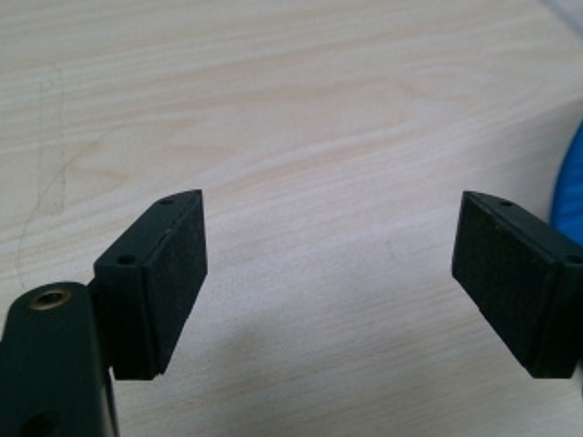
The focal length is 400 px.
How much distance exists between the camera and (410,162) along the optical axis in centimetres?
15.4

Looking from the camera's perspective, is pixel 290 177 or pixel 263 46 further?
pixel 263 46

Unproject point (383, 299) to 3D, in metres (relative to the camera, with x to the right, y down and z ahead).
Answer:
(0.029, 0.026, 0.125)

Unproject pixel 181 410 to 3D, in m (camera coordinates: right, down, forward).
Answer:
(-0.030, 0.053, 0.109)

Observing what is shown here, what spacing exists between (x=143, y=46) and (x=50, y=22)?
5.6cm

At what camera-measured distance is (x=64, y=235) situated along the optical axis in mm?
140

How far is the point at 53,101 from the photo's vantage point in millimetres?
177

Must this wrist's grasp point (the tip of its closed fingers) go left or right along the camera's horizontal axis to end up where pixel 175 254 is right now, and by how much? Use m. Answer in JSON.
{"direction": "left", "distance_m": 0.033}

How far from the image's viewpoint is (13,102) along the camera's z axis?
0.580 feet

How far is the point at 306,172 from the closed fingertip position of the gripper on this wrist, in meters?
0.047

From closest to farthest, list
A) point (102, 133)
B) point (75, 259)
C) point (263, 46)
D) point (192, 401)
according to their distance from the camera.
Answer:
point (192, 401) < point (75, 259) < point (102, 133) < point (263, 46)

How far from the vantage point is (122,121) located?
16.9cm

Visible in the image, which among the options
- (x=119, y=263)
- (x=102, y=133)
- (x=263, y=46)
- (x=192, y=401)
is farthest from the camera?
(x=263, y=46)

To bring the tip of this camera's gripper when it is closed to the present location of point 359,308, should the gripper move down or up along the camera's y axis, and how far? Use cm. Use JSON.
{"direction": "down", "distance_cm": 3.3}

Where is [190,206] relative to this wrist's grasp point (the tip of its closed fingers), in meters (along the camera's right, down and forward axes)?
(-0.033, 0.002, -0.013)

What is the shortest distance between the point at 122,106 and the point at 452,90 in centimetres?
14.6

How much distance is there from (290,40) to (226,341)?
5.84 inches

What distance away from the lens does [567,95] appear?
0.173 metres

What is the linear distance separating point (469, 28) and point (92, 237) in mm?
202

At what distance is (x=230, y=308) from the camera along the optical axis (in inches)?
4.91

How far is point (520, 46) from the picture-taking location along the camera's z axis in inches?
7.55

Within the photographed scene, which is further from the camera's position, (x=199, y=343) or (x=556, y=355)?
(x=199, y=343)

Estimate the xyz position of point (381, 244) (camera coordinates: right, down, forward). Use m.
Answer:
(0.031, 0.009, 0.135)

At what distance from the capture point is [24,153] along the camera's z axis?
0.528ft

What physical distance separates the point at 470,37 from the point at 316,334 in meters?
0.170

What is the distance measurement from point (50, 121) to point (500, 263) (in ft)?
0.585

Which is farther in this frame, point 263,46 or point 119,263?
point 263,46
